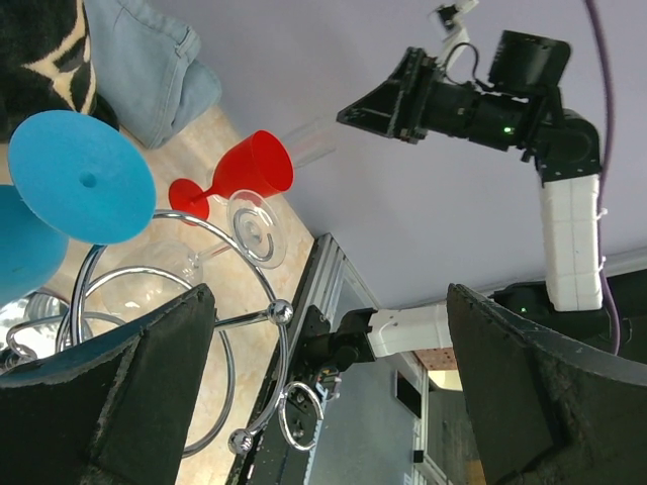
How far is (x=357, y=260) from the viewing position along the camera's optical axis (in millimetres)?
980

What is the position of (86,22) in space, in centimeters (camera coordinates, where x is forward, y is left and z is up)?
(36.2, 22.5, 20.4)

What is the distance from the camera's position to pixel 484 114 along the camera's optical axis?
0.432 meters

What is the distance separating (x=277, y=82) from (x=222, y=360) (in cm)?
50.4

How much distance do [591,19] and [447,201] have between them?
0.375 m

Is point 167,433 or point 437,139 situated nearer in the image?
point 167,433

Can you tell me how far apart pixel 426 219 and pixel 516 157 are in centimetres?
21.8

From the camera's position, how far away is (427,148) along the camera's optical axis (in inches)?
29.89

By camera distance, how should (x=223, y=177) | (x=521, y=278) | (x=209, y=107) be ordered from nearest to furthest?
(x=223, y=177) → (x=209, y=107) → (x=521, y=278)

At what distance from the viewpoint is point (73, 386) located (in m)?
0.068

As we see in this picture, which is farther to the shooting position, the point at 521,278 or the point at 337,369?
the point at 521,278

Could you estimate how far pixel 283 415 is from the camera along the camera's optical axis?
604mm

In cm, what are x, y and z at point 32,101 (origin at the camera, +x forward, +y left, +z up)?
(33.4, 25.3, 12.1)

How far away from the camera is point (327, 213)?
2.986ft

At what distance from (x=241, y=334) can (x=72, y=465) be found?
55.1 centimetres

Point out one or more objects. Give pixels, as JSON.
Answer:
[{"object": "blue glass", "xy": [79, 177]}]

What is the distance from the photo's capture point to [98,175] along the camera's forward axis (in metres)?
0.214

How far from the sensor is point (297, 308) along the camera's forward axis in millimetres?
764
